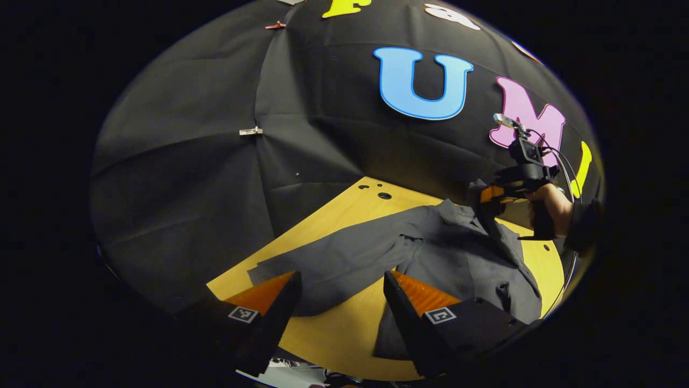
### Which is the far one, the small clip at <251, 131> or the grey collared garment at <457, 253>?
the small clip

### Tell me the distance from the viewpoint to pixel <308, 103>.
approx. 628 mm

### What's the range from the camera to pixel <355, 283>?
approx. 282 mm

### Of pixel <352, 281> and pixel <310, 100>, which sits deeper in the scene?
pixel <310, 100>

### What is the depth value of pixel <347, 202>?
approx. 568 mm

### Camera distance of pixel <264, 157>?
approx. 635 mm

